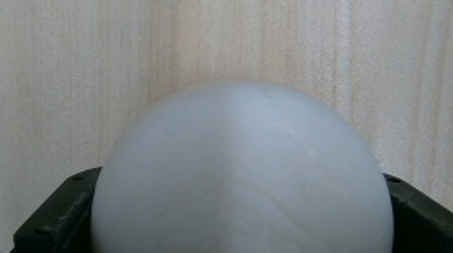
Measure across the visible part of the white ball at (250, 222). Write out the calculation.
Real span ≈ 6.2 cm
Edge pixels: (92, 222), (391, 222)
Span in the image = 391 - 92 = 299 px
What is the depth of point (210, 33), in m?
0.101
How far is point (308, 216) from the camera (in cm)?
6.5
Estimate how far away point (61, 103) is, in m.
0.105
